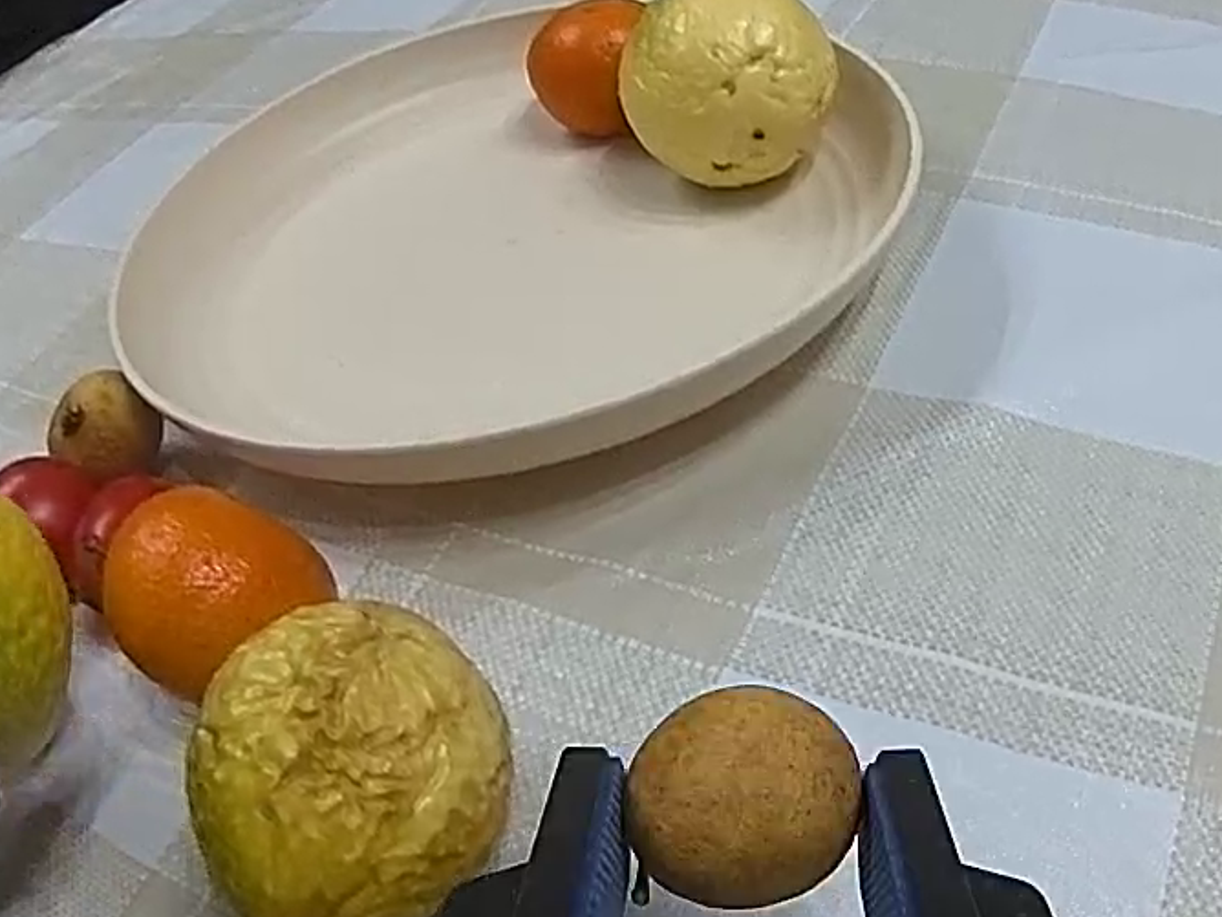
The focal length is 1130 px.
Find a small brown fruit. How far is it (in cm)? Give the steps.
Position in the image: (745, 797)
Opposite edges: (742, 687), (742, 910)
Size in the image = 910 - 687 = 223 px
True size ≈ 2.5 cm
Depth = focal length * true size / size in the image = 1130 * 2.5 / 223 = 12.7 cm
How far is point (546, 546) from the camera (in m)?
0.215
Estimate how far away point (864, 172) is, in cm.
27.5
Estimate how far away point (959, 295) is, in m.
0.256
